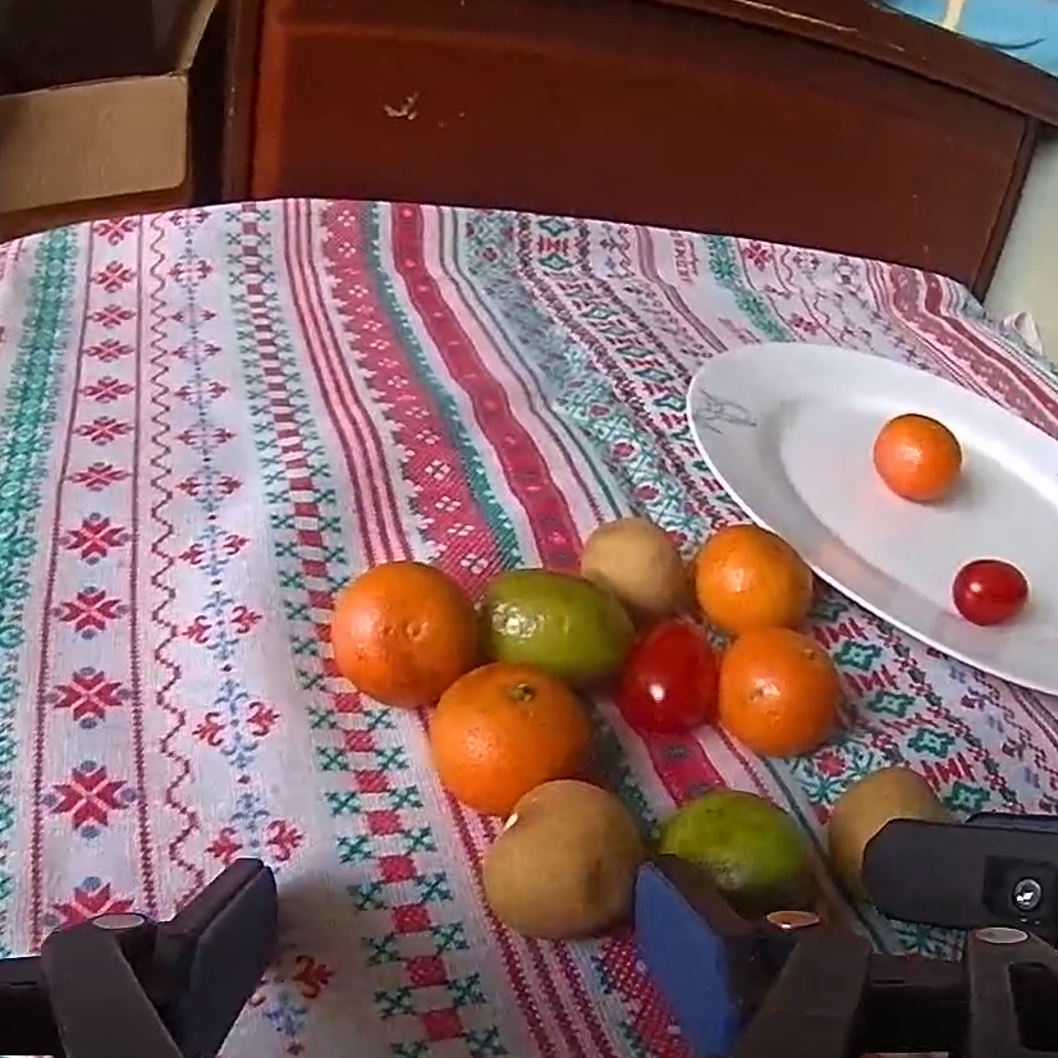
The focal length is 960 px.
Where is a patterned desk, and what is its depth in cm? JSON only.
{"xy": [104, 584], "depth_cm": 22.6}
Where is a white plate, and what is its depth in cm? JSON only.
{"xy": [830, 521], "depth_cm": 28.6}
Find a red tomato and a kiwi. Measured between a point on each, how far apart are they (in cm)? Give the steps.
Red tomato: pixel (668, 677), depth ≈ 21.1 cm
Kiwi: pixel (564, 857), depth ≈ 15.7 cm
Gap across the image ≈ 4.1 cm
Depth gap = 21.1 - 15.7 = 5.4 cm
Total distance = sqrt(gap across the image^2 + depth gap^2) = sqrt(4.1^2 + 5.4^2) = 6.8 cm
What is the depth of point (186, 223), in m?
0.361
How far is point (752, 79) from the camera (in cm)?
39.4
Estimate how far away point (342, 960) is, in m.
0.161
